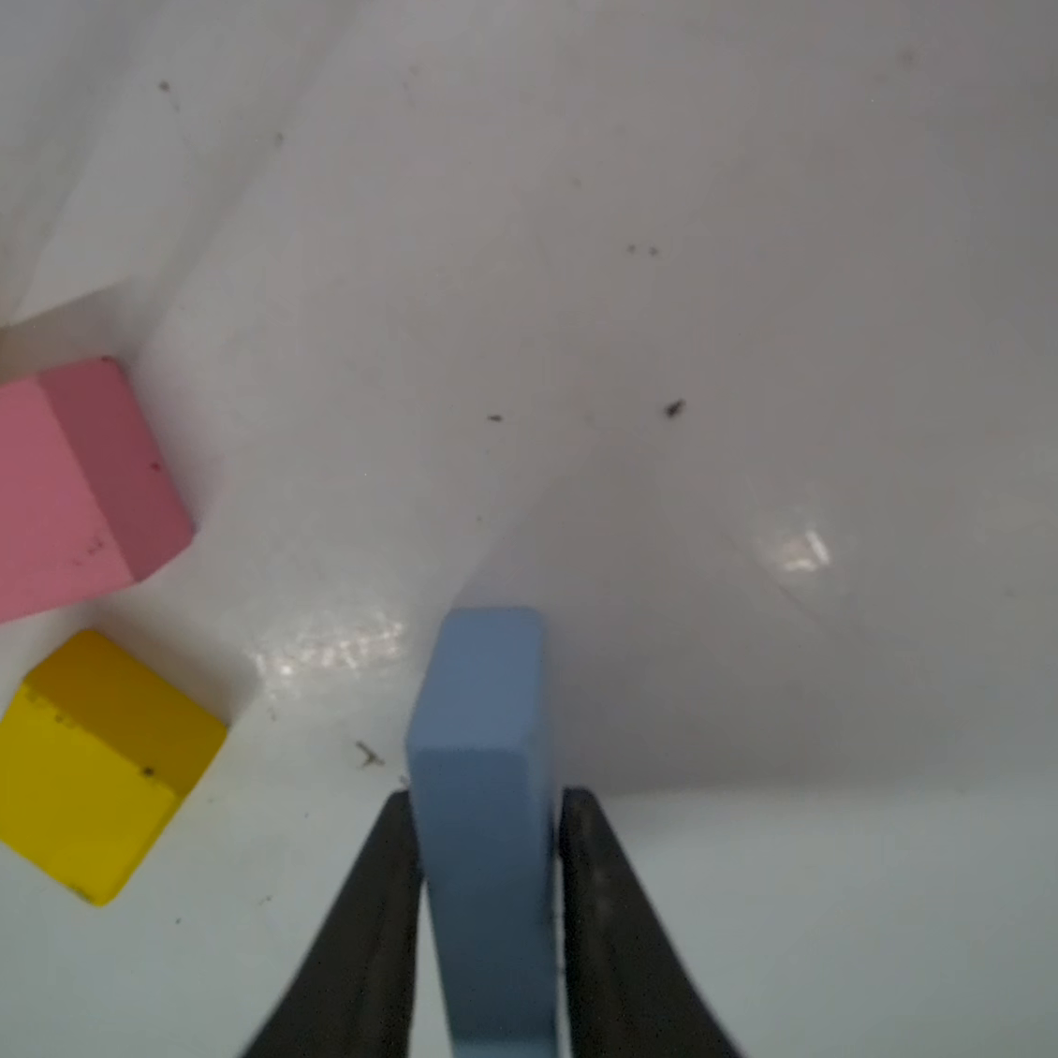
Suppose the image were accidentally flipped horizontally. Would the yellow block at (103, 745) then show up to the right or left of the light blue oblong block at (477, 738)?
right
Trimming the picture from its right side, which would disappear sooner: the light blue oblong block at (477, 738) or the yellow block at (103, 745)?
the light blue oblong block
